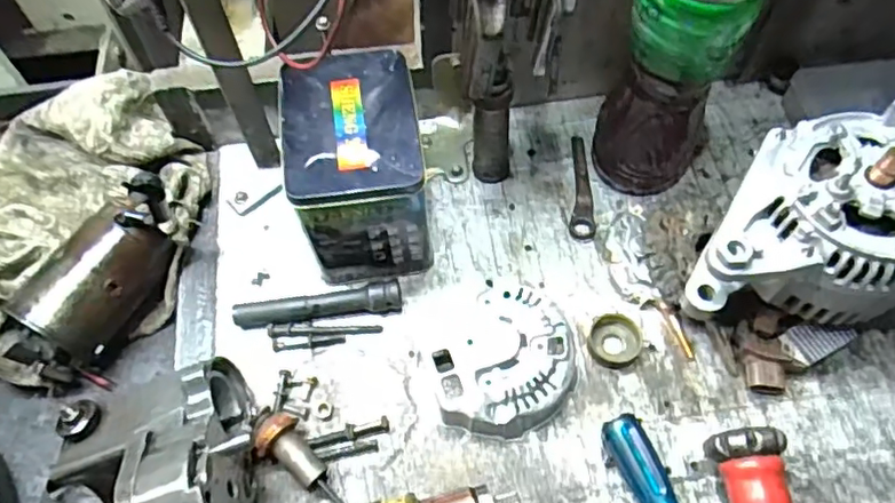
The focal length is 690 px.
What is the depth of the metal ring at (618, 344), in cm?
51.2
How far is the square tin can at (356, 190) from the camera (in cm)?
52.0
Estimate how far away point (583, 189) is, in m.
0.575
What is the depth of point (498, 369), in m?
0.476
